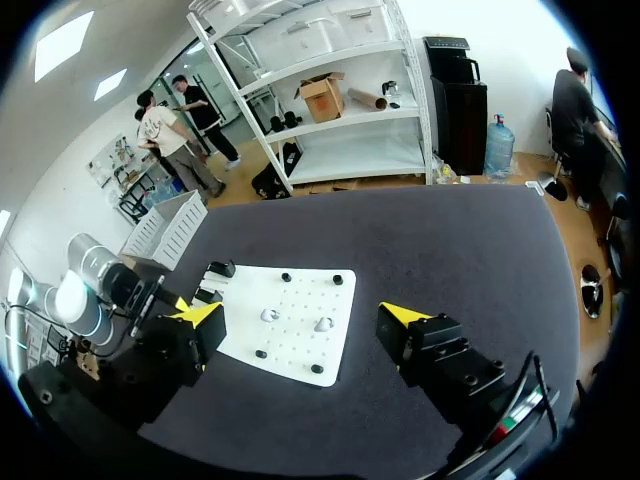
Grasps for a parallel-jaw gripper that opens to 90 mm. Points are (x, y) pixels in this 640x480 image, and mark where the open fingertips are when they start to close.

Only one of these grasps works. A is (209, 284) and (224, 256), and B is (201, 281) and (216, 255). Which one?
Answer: A

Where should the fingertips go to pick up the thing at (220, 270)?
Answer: [[224, 283], [226, 260]]

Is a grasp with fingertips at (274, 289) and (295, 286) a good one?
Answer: No

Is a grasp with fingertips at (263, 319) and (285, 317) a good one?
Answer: Yes

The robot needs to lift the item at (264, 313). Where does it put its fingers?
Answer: [[272, 301], [275, 337]]

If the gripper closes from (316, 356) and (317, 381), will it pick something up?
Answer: Yes

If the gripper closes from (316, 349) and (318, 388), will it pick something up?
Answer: Yes

